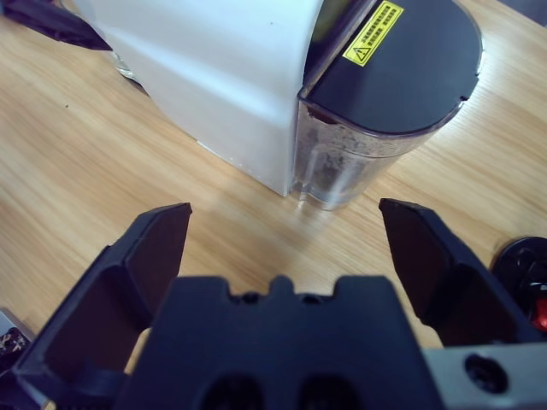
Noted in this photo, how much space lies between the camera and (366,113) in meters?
0.12

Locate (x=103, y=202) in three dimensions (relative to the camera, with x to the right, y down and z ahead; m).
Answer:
(-0.199, -0.016, 0.286)

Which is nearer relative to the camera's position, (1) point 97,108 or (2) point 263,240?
(2) point 263,240

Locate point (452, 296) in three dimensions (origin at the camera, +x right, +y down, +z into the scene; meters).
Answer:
(0.053, 0.025, 0.078)

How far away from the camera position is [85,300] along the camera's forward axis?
6.3cm

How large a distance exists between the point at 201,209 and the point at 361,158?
0.638 feet

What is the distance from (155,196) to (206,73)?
17.9 centimetres

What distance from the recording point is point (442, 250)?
3.08 inches

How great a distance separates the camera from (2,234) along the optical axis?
10.98 inches

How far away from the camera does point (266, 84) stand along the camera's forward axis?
0.13 m

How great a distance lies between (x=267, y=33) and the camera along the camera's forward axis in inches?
4.19

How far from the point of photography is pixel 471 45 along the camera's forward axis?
0.13 metres

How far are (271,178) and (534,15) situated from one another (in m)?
0.47

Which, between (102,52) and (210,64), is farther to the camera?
(102,52)

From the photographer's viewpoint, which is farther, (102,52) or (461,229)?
(102,52)

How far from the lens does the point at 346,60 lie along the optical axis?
0.13m

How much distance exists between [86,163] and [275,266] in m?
0.25

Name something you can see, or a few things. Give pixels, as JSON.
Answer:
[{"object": "water tank", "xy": [384, 102]}]
